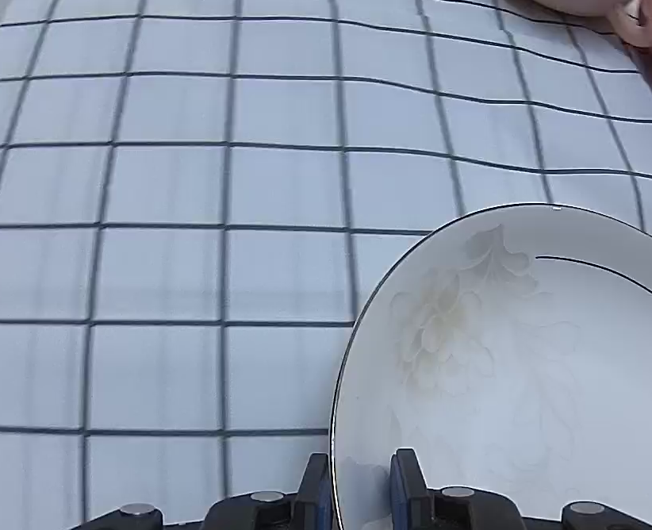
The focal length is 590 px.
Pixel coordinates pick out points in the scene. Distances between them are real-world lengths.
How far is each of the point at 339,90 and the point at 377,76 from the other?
22 millimetres

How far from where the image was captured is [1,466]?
0.167 m

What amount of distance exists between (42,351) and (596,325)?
197mm

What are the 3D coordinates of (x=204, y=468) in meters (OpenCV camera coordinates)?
(-0.040, 0.064, 0.180)

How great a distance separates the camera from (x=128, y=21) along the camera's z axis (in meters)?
0.258

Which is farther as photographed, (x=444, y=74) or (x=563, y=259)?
(x=444, y=74)

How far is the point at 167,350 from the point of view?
195 mm

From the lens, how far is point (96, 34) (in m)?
0.251

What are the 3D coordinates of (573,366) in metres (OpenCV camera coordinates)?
(0.087, 0.035, 0.194)

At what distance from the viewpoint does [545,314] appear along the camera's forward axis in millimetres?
197

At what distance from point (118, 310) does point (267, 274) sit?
55 millimetres

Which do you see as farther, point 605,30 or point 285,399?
point 605,30

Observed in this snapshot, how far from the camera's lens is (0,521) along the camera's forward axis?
0.523ft

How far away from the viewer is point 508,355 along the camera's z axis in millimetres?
190

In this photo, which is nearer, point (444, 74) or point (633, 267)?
point (633, 267)

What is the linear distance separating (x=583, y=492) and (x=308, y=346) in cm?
10.8

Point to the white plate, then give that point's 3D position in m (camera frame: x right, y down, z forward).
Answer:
[559, 382], at (0.081, 0.040, 0.192)

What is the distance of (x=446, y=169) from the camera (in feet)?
0.813
